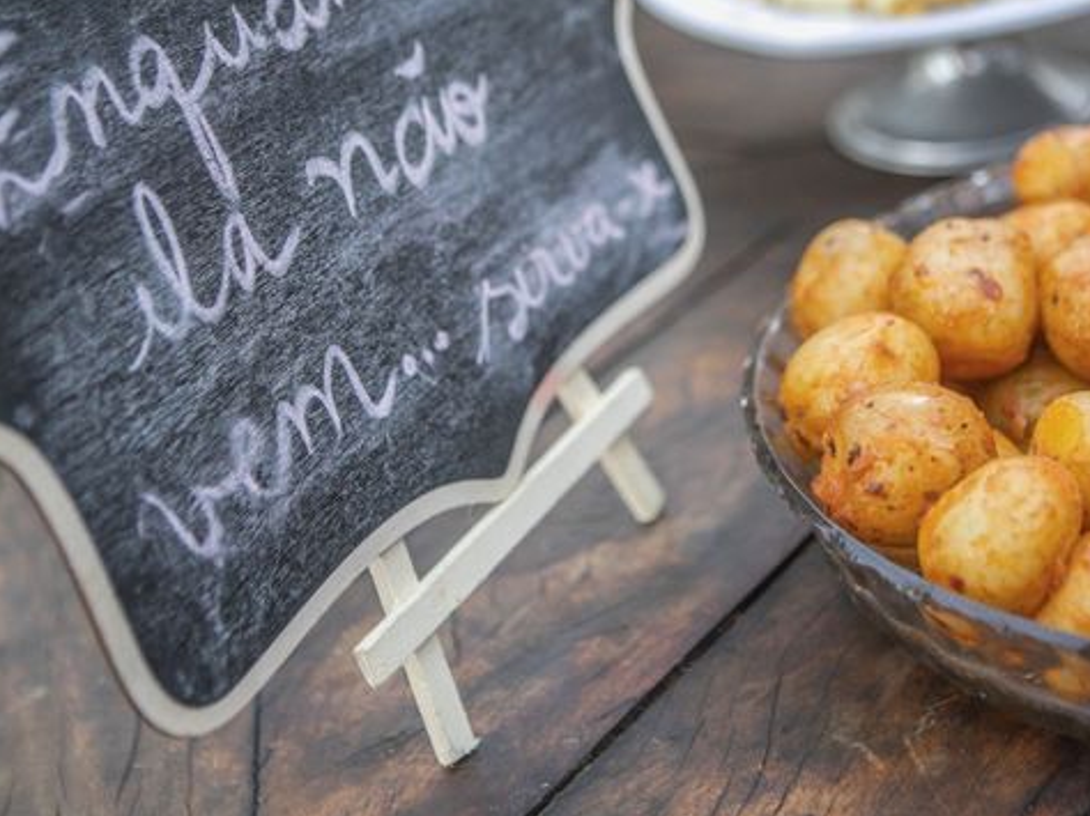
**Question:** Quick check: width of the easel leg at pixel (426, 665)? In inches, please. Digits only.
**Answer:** 0.4

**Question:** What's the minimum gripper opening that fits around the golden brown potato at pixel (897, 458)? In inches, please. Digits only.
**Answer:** 1.3

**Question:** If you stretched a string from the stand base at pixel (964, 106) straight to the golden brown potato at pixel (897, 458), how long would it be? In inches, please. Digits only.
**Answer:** 15.8

